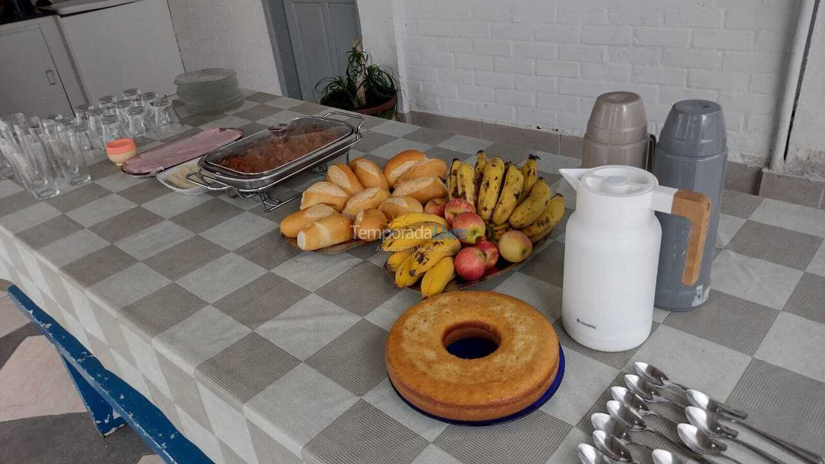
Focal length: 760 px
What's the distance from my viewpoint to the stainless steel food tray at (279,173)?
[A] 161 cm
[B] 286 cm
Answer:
A
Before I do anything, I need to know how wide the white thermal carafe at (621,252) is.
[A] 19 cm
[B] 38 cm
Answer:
A
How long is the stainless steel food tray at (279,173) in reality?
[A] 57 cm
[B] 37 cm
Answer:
B
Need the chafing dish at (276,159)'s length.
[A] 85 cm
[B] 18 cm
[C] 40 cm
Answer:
C
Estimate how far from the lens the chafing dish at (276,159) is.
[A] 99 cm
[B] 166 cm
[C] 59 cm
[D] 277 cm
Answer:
B
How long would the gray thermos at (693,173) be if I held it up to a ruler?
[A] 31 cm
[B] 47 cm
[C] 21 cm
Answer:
A
